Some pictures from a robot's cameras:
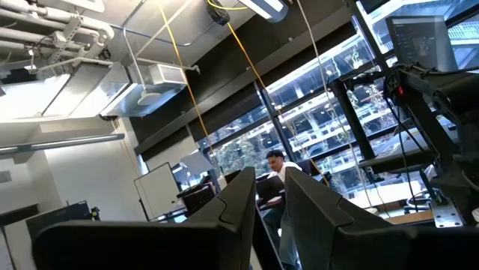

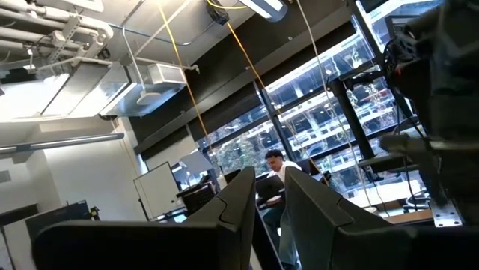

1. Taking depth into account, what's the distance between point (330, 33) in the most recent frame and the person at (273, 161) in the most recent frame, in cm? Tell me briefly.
About 172 cm, straight-line.
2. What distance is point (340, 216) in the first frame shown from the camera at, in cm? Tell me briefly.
Depth: 6 cm.
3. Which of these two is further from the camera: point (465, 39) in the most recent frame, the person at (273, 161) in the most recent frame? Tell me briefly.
The person at (273, 161) in the most recent frame is deeper.
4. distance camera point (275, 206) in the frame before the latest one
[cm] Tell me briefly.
219 cm or so.
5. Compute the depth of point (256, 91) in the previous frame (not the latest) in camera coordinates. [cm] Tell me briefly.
Close to 340 cm.
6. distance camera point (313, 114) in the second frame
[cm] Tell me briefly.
That's 319 cm.
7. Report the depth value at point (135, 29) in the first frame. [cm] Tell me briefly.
About 241 cm from the camera.
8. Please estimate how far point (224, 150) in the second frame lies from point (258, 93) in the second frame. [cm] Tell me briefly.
103 cm
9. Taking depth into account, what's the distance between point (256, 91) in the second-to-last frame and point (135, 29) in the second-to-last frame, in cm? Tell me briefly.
~168 cm
